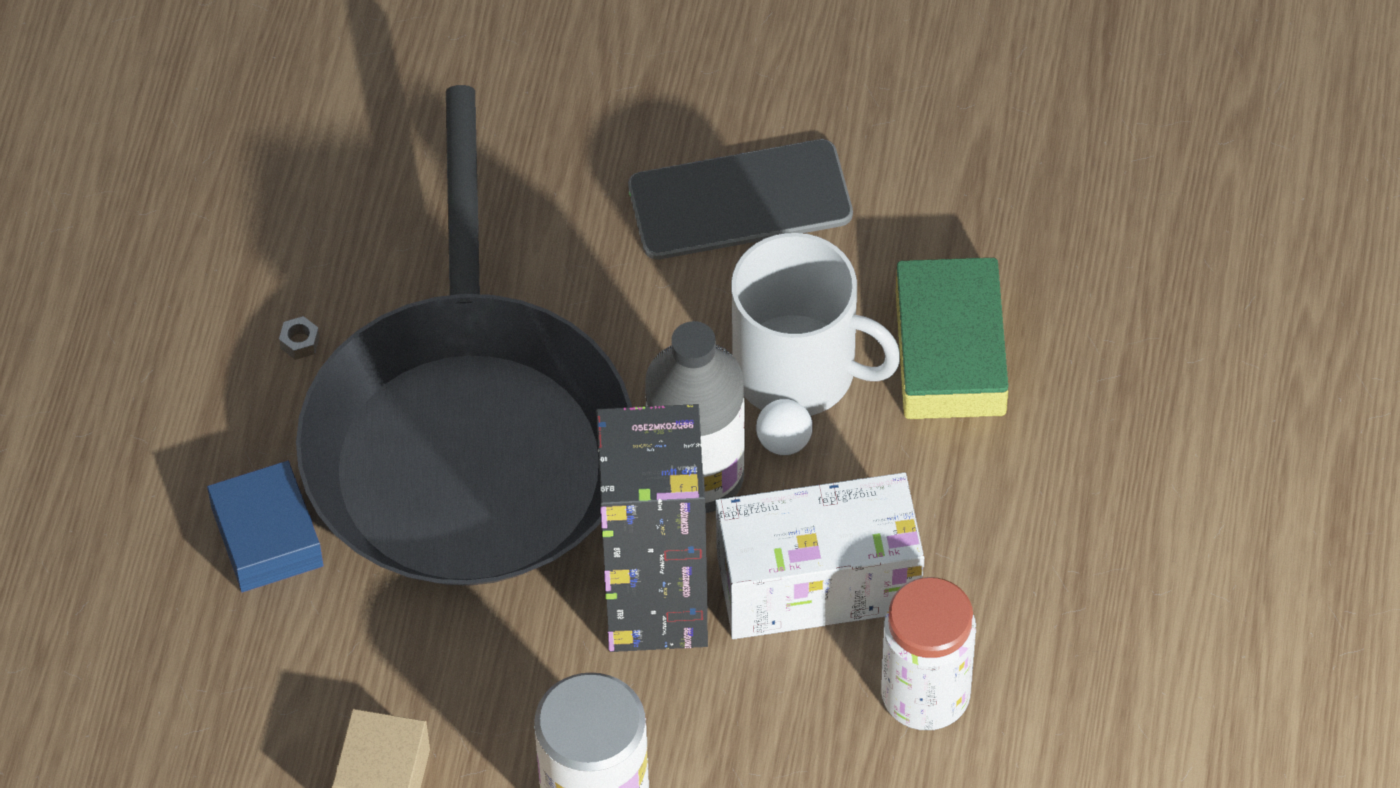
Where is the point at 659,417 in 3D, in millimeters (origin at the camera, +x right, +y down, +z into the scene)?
(-27, 16, 3069)

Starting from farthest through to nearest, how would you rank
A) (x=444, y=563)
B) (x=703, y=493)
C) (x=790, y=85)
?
(x=790, y=85) → (x=444, y=563) → (x=703, y=493)

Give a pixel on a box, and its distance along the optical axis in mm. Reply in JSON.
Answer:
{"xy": [816, 554], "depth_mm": 3161}

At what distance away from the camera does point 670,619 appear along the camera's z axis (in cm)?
317.4

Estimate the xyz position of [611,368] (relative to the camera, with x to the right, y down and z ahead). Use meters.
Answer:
(-0.063, -0.018, 3.280)

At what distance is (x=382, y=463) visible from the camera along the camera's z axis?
328.9 centimetres

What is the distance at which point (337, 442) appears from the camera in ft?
10.801

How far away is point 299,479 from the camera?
3.287 m

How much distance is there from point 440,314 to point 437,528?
0.163 metres

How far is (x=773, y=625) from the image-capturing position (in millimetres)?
3207

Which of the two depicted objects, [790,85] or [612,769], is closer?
[612,769]

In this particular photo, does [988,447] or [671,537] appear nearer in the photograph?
[671,537]

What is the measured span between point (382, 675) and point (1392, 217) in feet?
2.706

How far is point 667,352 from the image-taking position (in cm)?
316.7

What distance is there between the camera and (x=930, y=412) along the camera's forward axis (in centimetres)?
329.9

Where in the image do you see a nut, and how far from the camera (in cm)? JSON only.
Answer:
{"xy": [295, 329], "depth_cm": 334.6}

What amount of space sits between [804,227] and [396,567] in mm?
418

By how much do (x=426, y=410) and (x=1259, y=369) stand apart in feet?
1.978

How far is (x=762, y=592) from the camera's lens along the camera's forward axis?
3164 mm
